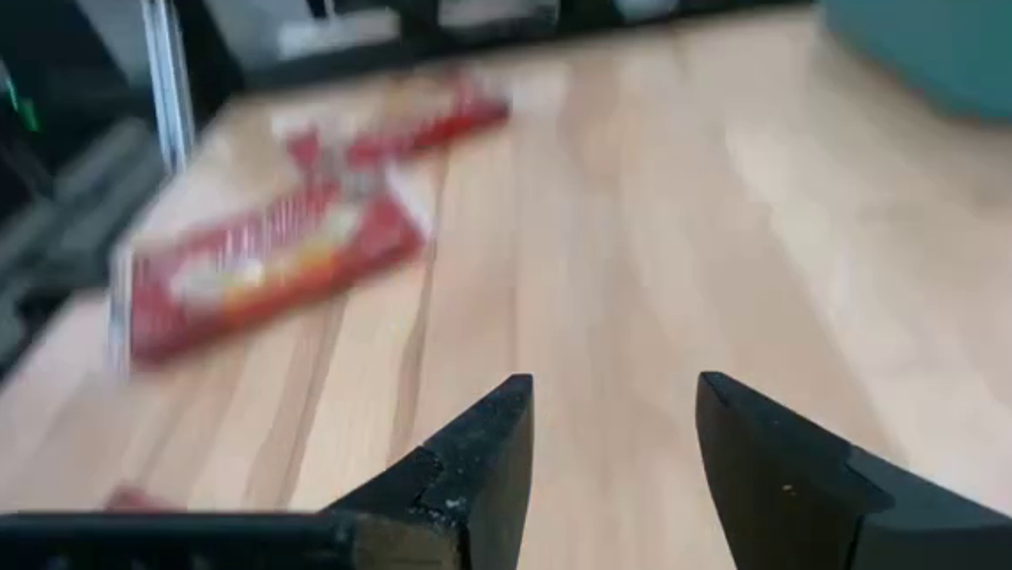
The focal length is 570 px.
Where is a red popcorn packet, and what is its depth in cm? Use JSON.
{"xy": [282, 255], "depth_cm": 33.0}
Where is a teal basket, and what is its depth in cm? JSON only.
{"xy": [1002, 43], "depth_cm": 31.6}
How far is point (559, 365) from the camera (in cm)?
25.9
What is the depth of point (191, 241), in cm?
35.3
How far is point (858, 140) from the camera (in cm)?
35.2
